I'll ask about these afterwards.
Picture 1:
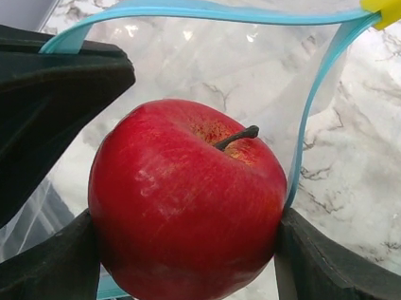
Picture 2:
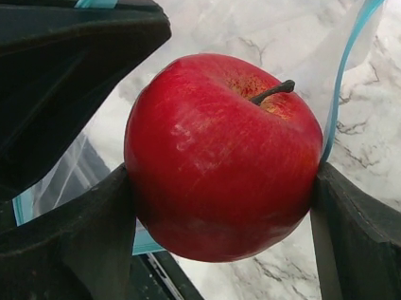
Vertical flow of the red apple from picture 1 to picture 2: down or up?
Up

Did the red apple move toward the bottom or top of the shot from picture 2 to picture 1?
Bottom

